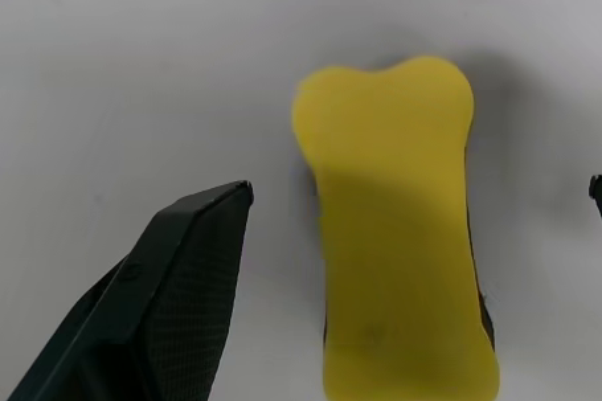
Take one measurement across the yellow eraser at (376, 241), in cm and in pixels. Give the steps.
Physical size ≈ 3.0 cm
Endpoints: (323, 247), (469, 233)
Size in the image = √((469 − 323)² + (247 − 233)²) = 147 px
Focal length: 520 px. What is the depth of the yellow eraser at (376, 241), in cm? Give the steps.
Distance from the camera = focal length × physical size ÷ size in the image = 520 × 3.0 ÷ 147 = 10.6 cm
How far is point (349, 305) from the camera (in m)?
0.10
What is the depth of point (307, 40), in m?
0.12
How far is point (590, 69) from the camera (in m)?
0.12
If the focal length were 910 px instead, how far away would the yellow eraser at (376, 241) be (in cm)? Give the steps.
Distance from the camera = focal length × physical size ÷ size in the image = 910 × 3.0 ÷ 147 = 18.6 cm
